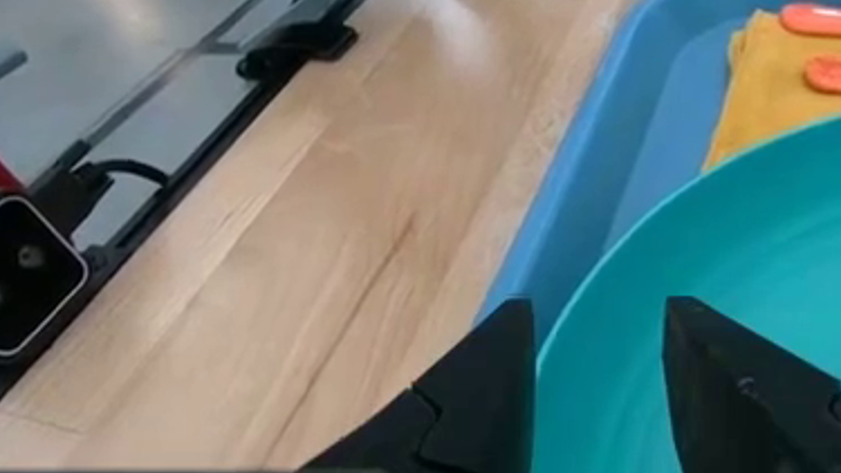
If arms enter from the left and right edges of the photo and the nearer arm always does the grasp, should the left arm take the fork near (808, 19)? No
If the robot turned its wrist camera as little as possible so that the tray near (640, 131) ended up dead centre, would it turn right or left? Right
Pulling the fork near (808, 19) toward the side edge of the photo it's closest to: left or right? Right
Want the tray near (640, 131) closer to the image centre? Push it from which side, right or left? Right
